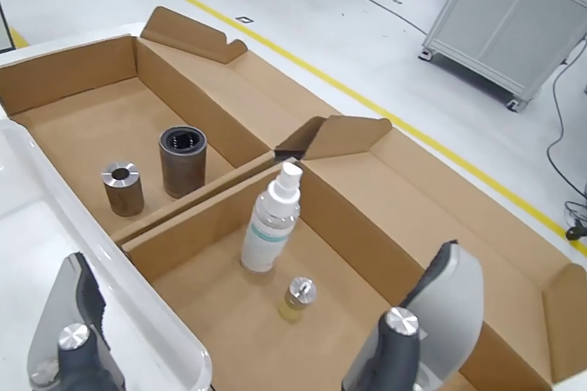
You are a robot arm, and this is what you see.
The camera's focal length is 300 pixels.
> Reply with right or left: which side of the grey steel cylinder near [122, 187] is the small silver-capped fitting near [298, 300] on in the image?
Right
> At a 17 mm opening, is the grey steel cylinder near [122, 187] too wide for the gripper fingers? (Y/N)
Y
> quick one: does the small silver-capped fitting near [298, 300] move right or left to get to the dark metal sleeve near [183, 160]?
Left
